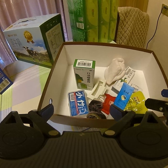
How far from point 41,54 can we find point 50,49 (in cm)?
4.4

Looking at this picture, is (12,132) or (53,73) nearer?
(12,132)

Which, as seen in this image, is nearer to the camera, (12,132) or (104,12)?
(12,132)

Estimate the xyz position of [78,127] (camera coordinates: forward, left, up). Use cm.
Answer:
(26.7, 1.5, -12.8)

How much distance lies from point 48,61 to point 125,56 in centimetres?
29.6

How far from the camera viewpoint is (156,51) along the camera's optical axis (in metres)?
0.651

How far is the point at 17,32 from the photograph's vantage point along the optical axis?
0.267 m

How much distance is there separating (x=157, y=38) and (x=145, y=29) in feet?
0.422

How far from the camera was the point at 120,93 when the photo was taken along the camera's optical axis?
0.291 meters

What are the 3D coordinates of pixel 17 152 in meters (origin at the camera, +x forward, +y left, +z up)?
(0.034, 0.037, -0.039)

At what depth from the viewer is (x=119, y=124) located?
0.070 m

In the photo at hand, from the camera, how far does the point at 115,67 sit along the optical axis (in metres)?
0.304

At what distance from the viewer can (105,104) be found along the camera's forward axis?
0.937ft

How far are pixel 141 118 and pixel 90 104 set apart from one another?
0.198 m

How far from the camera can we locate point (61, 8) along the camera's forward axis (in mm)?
915

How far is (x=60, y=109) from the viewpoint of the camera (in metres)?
0.298
